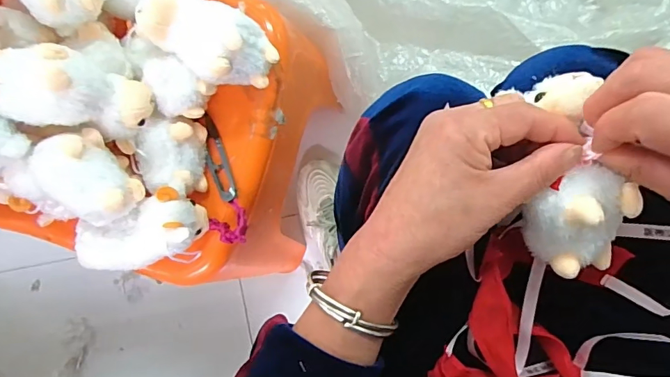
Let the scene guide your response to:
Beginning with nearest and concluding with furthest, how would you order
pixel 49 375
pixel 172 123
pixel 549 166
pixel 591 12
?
pixel 549 166
pixel 172 123
pixel 591 12
pixel 49 375

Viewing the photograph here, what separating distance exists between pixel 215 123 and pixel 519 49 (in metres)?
0.40

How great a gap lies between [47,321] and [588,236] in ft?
3.10

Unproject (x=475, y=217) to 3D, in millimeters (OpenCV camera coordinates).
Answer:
(79, 16, 247)

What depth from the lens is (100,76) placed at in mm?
402

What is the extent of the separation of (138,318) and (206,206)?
486 millimetres

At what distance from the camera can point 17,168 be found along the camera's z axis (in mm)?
401

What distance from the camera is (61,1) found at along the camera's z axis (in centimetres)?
39.4

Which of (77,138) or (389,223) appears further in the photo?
(77,138)

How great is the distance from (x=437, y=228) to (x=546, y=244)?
0.298ft

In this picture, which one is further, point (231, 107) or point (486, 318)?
point (231, 107)

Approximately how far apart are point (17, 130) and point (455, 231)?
0.37m

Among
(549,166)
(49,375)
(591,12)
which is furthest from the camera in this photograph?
(49,375)

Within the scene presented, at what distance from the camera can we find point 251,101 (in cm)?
48.6

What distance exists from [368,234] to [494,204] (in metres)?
0.07

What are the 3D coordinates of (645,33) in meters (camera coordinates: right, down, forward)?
(0.495, -0.245, 0.709)

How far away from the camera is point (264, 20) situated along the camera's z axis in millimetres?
487

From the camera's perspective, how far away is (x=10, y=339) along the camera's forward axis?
0.84 meters

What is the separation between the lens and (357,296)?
260 mm

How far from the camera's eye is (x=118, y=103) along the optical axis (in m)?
0.42

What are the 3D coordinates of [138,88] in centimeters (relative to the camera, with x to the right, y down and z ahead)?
(-18.0, -9.1, 43.0)

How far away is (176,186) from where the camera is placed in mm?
437

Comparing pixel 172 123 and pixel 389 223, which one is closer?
pixel 389 223
